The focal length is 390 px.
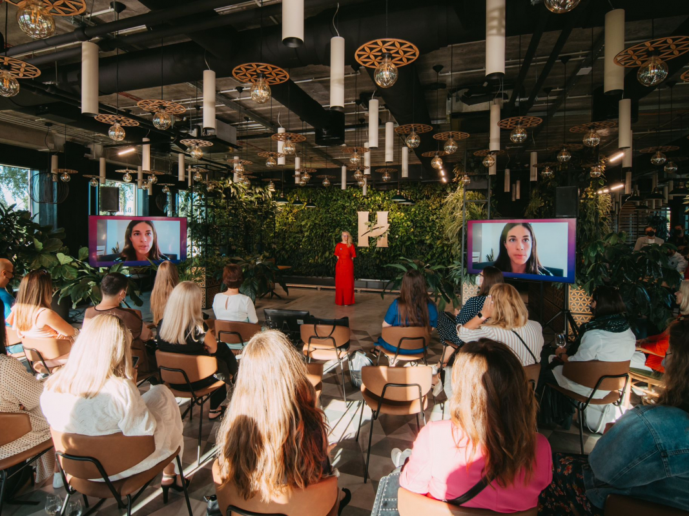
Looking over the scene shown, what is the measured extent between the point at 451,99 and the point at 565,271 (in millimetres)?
2967

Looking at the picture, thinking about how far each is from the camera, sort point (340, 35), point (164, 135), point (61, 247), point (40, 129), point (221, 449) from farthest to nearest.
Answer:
point (40, 129)
point (164, 135)
point (61, 247)
point (340, 35)
point (221, 449)

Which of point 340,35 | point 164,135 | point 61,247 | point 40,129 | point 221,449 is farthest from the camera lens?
point 40,129

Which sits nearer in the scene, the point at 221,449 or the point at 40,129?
the point at 221,449

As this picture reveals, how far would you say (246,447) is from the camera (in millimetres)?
1359

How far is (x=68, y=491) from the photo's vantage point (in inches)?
77.5

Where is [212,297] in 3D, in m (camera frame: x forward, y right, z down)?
(8.11, -2.79, 0.84)

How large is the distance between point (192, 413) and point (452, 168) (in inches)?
359

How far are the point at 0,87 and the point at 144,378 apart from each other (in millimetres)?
2355

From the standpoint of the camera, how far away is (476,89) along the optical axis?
5.60 metres

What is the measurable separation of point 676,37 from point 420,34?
1681mm

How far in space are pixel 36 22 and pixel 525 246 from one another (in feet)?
17.7

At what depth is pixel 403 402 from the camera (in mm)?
2788

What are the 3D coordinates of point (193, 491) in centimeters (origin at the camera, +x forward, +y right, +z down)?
(242, -95, 147)

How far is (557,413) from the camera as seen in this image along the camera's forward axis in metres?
3.23

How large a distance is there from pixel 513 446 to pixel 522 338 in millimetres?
1582

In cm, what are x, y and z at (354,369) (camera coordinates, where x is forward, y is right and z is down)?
(388, 9, 111)

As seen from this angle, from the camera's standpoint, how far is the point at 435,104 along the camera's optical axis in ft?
22.2

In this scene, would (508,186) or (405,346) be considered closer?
(405,346)

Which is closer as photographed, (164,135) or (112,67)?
(112,67)

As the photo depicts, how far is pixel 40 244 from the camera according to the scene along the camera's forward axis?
5223 millimetres

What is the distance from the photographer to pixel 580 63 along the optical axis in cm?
489

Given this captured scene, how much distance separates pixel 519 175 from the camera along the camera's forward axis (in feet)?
38.9
